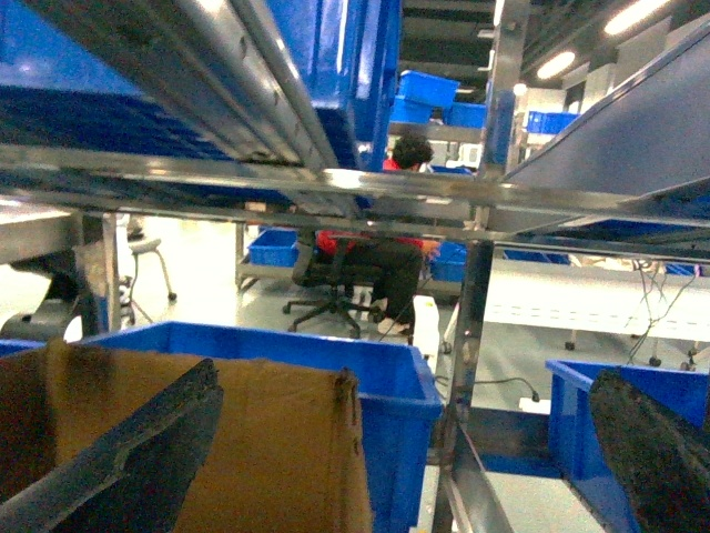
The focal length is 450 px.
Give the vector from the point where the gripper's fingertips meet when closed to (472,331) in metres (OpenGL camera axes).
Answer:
(0.187, -0.076, -0.677)

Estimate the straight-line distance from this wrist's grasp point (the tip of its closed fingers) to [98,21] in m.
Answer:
0.14

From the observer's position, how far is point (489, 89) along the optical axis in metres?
0.73

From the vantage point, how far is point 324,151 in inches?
11.85

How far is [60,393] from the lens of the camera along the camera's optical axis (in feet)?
1.44

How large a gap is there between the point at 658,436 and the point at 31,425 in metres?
0.52

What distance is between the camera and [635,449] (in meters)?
0.08

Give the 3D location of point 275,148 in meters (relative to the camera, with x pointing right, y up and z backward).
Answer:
(-0.050, 0.075, -0.263)

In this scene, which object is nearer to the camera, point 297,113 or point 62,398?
point 297,113

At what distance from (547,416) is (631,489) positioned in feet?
2.71

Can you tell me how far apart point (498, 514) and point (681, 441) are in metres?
0.51

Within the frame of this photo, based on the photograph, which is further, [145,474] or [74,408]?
[74,408]

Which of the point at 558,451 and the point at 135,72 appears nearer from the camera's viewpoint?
the point at 135,72

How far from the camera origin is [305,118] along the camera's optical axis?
0.822ft

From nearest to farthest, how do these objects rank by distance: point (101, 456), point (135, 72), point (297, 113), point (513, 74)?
point (101, 456) < point (135, 72) < point (297, 113) < point (513, 74)

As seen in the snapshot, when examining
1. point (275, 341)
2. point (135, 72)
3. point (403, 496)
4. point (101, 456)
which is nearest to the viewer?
point (101, 456)

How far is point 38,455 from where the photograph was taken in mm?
431

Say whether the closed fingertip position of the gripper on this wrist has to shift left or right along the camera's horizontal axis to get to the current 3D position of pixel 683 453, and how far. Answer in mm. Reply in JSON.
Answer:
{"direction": "right", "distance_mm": 44}

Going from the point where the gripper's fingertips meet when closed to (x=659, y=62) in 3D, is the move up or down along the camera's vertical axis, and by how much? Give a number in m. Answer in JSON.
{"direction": "up", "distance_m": 0.137}

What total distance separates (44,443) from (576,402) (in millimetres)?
707

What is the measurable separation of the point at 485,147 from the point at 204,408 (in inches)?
28.20

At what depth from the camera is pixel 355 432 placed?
31.0 cm

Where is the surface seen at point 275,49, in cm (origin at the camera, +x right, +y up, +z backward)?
(-3.5, 9.5, -18.5)

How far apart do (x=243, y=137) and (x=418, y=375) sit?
1.415ft

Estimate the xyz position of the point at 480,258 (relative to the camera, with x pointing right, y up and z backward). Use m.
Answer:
(0.207, 0.029, -0.760)

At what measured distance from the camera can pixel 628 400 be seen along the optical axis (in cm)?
8.4

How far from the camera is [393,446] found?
480 millimetres
